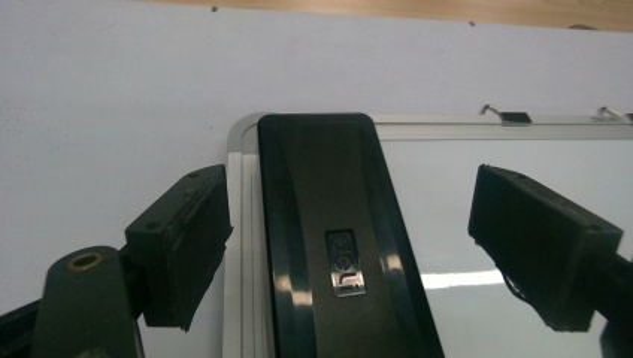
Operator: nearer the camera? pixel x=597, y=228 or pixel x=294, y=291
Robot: pixel x=597, y=228
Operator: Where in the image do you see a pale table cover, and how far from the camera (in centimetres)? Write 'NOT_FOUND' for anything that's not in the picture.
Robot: x=112, y=96, 17.5 cm
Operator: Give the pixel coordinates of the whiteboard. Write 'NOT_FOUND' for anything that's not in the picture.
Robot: x=463, y=202
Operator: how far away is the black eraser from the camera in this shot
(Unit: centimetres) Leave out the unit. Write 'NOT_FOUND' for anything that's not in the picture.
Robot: 10.7
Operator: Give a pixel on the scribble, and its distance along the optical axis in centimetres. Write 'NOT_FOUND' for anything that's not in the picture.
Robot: NOT_FOUND
